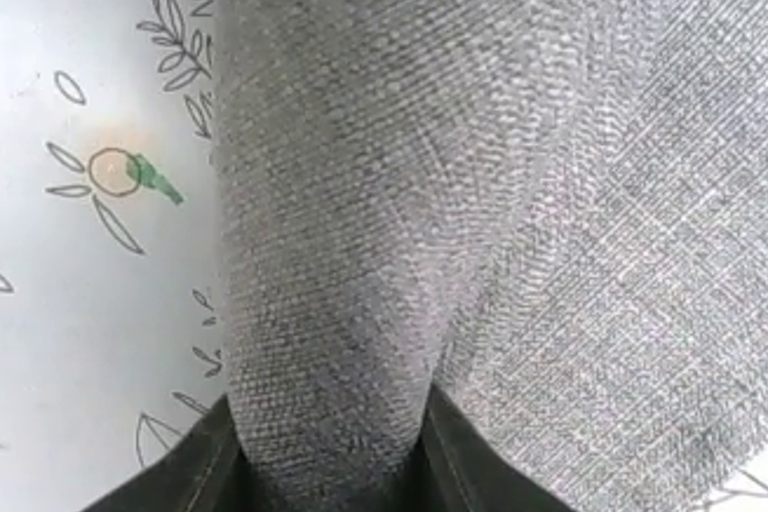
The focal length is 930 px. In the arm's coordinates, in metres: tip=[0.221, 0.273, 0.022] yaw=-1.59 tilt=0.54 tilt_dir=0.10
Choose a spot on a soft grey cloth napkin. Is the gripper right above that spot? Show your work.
Soft grey cloth napkin: pixel (595, 165)
Spot straight below the gripper: (335, 406)
Offset right in the image ≈ 0.038 m
Offset up in the image ≈ 0.039 m
Image right, in the arm's axes = (cos(yaw), sin(yaw)) = (cos(-1.59), sin(-1.59)) = (-0.019, -1.000)
Image up, in the arm's axes = (-sin(yaw), cos(yaw)) = (1.000, -0.019)
Move = offset right × image right + offset up × image up = 0.038 × (-0.019, -1.000) + 0.039 × (1.000, -0.019) = (0.038, -0.039) m
Goal = tip + move = (0.221, 0.273) + (0.038, -0.039) = (0.259, 0.234) m
Distance to move = √(0.038² + (-0.039)²) = 0.054 m
Lined up (within 0.02 m)? 0.054 ≥ 0.02, so no
